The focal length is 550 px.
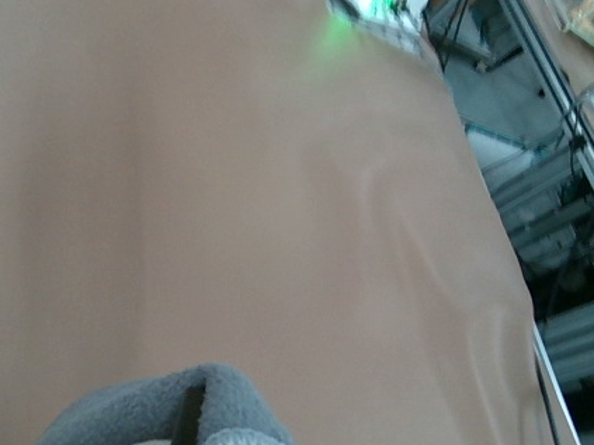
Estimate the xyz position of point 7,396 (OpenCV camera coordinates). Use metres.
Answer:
(-0.207, 0.125, 0.371)

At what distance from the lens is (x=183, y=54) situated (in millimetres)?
655

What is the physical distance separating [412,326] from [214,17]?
476mm

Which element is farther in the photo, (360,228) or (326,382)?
(360,228)

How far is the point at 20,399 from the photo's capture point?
37.5cm

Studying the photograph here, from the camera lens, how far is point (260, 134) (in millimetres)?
666

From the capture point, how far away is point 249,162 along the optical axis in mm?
632

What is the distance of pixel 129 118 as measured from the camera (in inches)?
21.93

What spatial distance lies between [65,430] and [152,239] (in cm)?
34.6

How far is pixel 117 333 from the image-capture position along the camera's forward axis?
442mm

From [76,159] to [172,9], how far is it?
288mm

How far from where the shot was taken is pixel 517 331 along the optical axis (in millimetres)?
784

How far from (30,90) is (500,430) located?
25.21 inches

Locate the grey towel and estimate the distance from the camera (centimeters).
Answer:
(129, 421), 16.3 centimeters

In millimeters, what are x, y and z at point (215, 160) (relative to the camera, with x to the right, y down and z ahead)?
(-92, -69, 601)

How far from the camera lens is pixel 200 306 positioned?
501 mm

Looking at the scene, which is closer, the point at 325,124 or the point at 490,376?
the point at 490,376

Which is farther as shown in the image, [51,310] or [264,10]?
[264,10]
